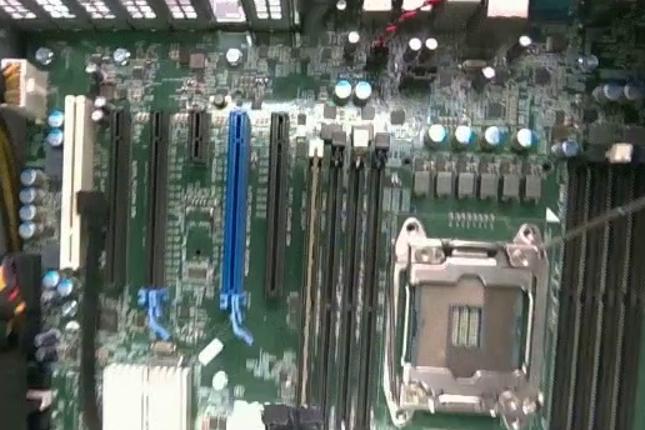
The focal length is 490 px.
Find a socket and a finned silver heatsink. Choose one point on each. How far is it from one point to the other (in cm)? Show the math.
Socket: pixel (466, 329), depth ≈ 24.1 cm
Finned silver heatsink: pixel (148, 404), depth ≈ 24.9 cm
Gap in the image plane ≈ 16.3 cm
Depth gap = 24.9 - 24.1 = 0.8 cm
Total distance = sqrt(gap in the image plane^2 + depth gap^2) = sqrt(16.3^2 + 0.8^2) = 16.3 cm
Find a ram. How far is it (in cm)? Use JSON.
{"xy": [311, 279], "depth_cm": 24.7}
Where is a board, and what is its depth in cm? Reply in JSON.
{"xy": [190, 253], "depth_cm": 25.4}
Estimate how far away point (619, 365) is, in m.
0.237
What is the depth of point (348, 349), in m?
0.246
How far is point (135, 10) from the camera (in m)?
0.230
